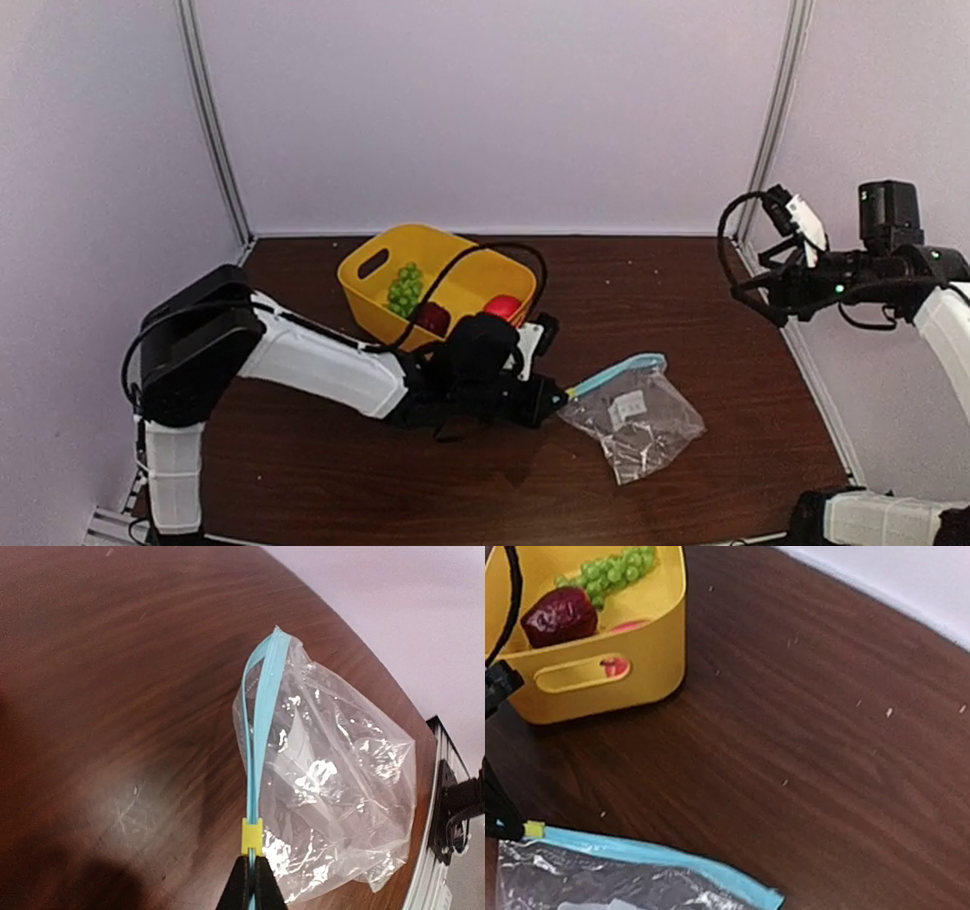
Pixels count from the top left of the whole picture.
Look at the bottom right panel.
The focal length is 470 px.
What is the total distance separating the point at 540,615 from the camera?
46.9 cm

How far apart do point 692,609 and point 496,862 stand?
0.362 m

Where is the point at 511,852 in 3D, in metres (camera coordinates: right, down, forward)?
(-0.191, 0.106, 0.370)

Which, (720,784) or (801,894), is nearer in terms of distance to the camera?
(801,894)

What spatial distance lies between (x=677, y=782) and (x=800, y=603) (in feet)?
0.940

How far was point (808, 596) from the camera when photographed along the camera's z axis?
1.870 ft

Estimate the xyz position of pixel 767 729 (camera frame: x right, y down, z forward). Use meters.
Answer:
(0.038, 0.001, 0.442)

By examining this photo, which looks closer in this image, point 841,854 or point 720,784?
point 841,854

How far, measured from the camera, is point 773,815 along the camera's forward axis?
38.6 centimetres

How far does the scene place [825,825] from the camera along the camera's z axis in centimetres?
37.8

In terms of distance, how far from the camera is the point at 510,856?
0.367 meters

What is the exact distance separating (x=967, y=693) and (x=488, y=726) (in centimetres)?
52.3

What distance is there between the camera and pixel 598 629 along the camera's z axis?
539 mm

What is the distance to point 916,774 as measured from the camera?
0.405 meters

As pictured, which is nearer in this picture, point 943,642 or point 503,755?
point 503,755

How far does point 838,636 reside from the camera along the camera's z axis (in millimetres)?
522

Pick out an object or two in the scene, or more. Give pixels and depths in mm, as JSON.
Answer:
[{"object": "maroon fruit", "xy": [559, 616], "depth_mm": 470}]

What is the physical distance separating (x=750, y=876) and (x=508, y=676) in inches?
9.18
